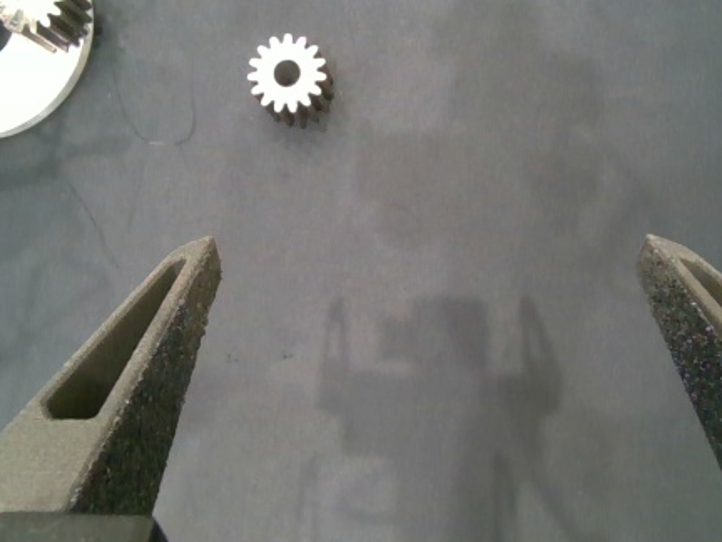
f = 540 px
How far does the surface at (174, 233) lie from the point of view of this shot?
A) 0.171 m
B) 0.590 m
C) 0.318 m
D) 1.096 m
C) 0.318 m

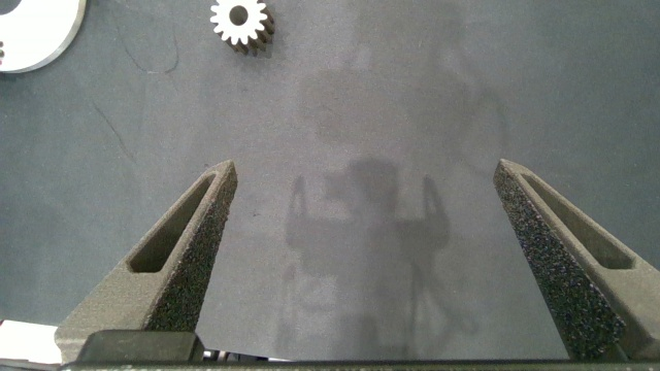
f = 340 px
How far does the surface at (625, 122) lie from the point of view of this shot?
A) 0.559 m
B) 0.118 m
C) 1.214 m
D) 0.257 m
D) 0.257 m

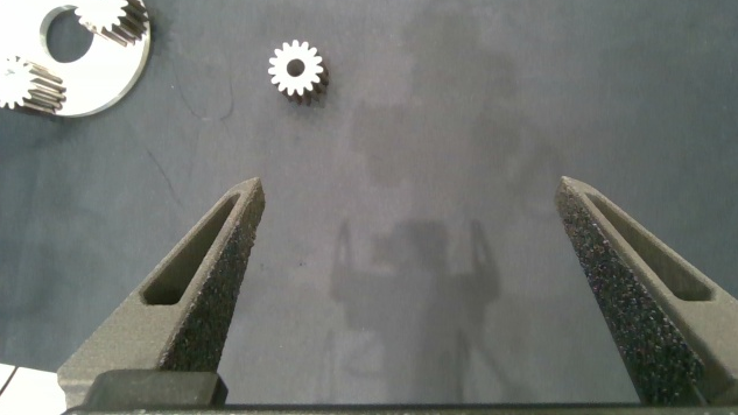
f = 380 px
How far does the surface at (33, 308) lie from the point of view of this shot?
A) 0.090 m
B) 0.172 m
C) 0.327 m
C) 0.327 m

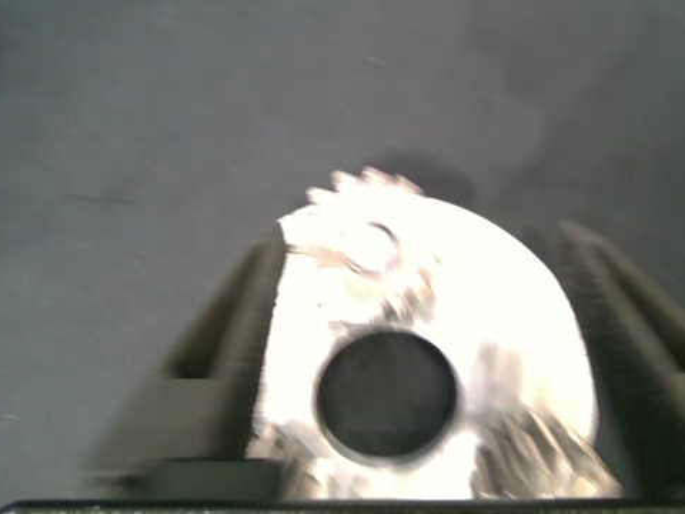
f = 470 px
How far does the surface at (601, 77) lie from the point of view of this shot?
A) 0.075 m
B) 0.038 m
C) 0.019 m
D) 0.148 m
D) 0.148 m

